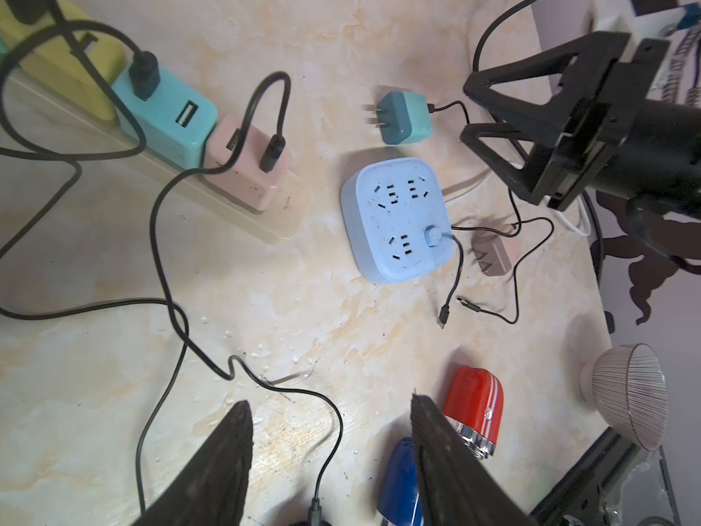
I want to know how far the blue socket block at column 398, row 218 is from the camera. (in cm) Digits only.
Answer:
25.4
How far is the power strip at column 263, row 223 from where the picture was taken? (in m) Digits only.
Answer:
0.194
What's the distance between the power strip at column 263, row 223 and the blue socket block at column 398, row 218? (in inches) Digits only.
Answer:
4.6
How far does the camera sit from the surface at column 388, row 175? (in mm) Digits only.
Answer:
254
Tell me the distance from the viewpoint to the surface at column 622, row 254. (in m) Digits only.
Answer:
0.523
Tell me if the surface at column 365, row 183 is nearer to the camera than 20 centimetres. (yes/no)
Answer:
No
